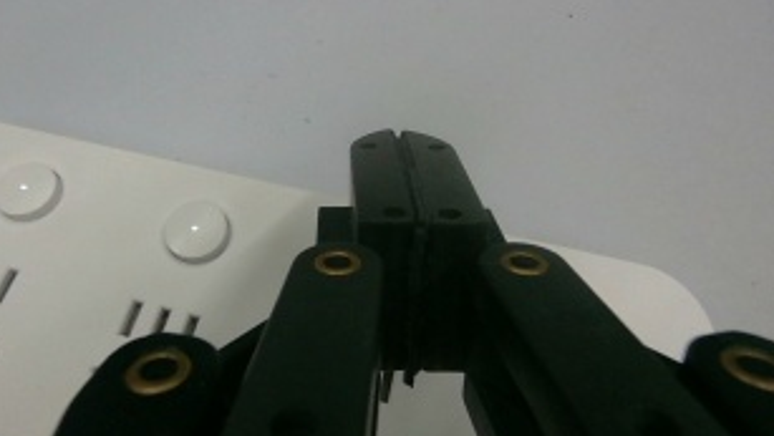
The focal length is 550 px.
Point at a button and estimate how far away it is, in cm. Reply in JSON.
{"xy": [197, 230], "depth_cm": 12.3}
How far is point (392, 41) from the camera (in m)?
0.198
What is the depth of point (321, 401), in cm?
5.4
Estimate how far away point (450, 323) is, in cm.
8.6
